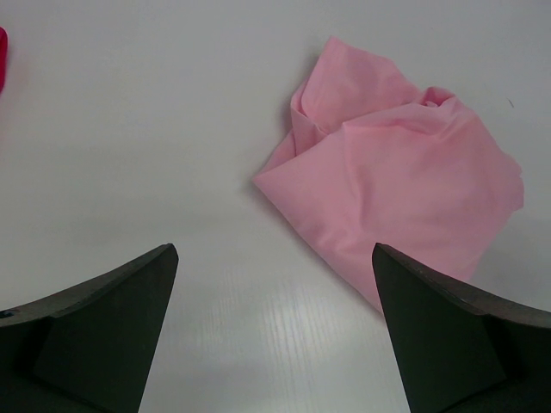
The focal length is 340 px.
In the comparison between the spot at 221,54 and the spot at 99,126, the closer to the camera is the spot at 99,126.
Measured from the camera, the closer of the spot at 448,242 and the spot at 46,275 is the spot at 46,275.
Between the spot at 482,117 and the spot at 429,352, the one lying at greater depth is the spot at 482,117.
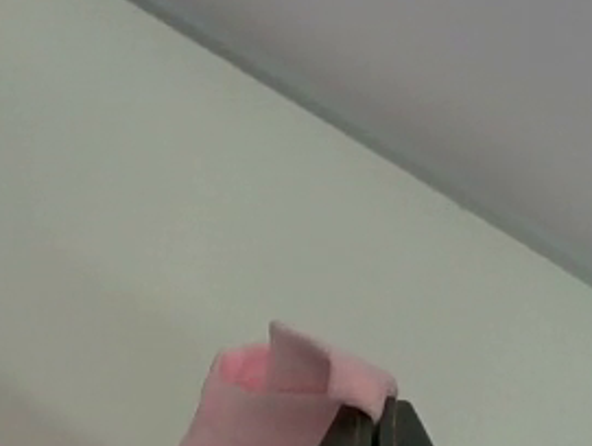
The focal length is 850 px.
In the comparison between the spot at 477,420 and the spot at 433,57, the closer to the camera is the spot at 477,420.
Between the spot at 453,112 and the spot at 354,350, the one lying at greater depth is the spot at 453,112.
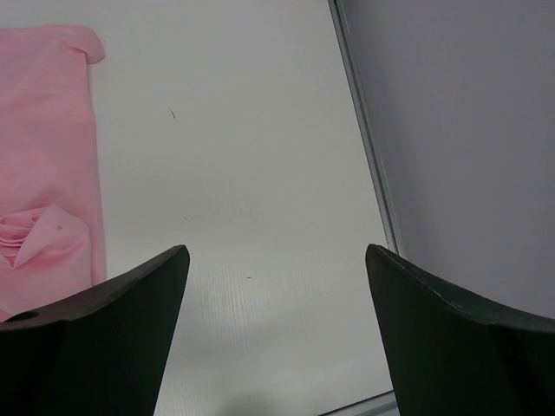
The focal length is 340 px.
In the comparison between the spot at 183,255 and the spot at 210,61, the closer to the camera is the spot at 183,255.
Between the spot at 387,164 and the spot at 372,340, the one lying at greater depth is the spot at 387,164.
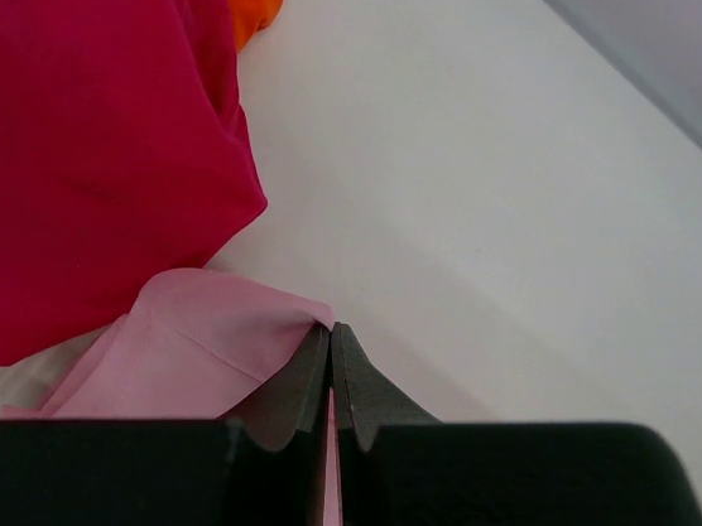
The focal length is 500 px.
Between the spot at 92,239 and the spot at 499,203, the one lying at greater depth is the spot at 499,203.
